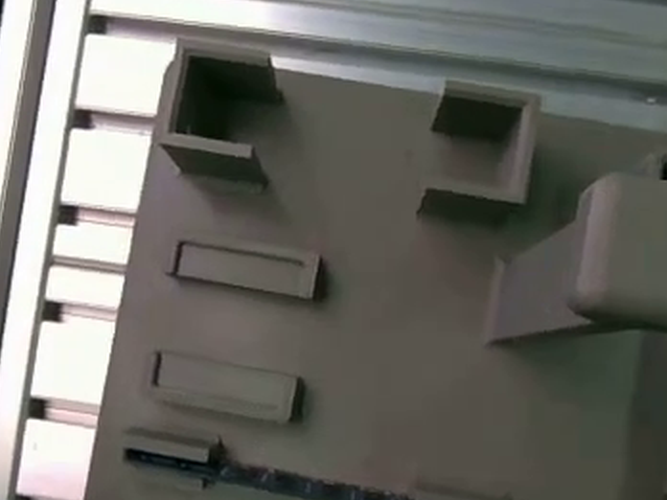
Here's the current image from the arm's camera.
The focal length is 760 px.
- distance camera to pixel column 45, row 152: 12.2 in
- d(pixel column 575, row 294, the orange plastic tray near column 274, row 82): no orange plastic tray in this image
- pixel of the grey plastic holder tray: column 453, row 313
- camera range to pixel column 416, row 234: 11.6 in
